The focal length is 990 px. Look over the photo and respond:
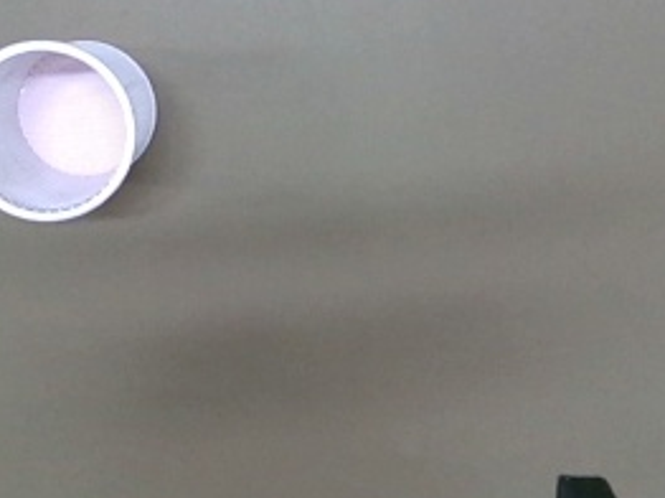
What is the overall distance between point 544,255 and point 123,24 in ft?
0.94

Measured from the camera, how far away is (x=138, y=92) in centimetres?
52.8

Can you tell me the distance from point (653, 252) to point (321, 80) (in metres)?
0.23

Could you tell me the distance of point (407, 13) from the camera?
56.7cm

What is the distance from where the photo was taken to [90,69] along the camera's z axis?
55.9cm

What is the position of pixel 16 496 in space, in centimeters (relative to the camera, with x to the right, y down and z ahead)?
(-19.6, 15.1, 63.1)

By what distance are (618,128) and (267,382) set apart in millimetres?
263

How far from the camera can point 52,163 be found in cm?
57.1

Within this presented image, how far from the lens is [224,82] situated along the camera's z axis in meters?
0.57

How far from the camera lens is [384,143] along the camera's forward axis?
0.58m

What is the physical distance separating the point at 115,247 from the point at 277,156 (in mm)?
112

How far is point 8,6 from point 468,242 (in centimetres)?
30.6

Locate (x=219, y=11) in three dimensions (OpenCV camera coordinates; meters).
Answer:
(-0.066, -0.139, 0.562)

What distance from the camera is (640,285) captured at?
61.3 cm

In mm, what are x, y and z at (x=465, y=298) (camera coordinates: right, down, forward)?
(81, 29, 611)

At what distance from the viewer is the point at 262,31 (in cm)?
56.6

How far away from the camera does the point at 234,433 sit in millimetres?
626

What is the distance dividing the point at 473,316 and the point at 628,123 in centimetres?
15.0
